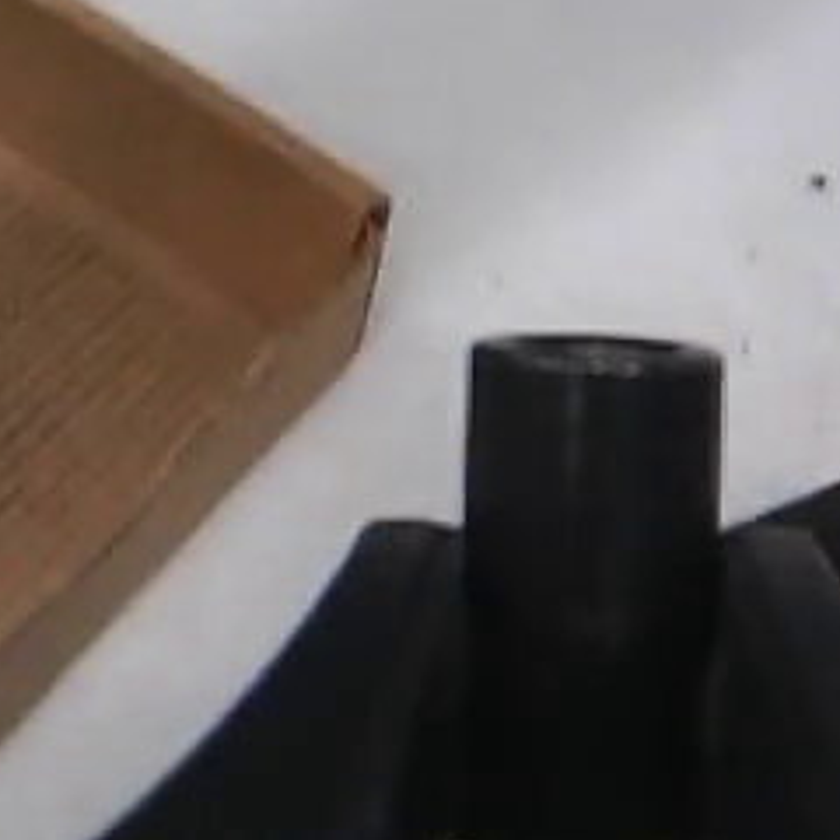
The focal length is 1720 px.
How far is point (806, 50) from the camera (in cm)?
39.2
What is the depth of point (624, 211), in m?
0.35
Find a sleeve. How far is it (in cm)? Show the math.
Location: (593, 460)
Opposite edges: (471, 606), (716, 611)
Size in pixels = √((716 − 471)² + (611 − 606)²) = 245 px
Physical size ≈ 1.5 cm
Distance from the camera = focal length × physical size / size in pixels = 1720 × 1.5 / 245 = 10.5 cm
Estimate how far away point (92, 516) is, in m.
0.28
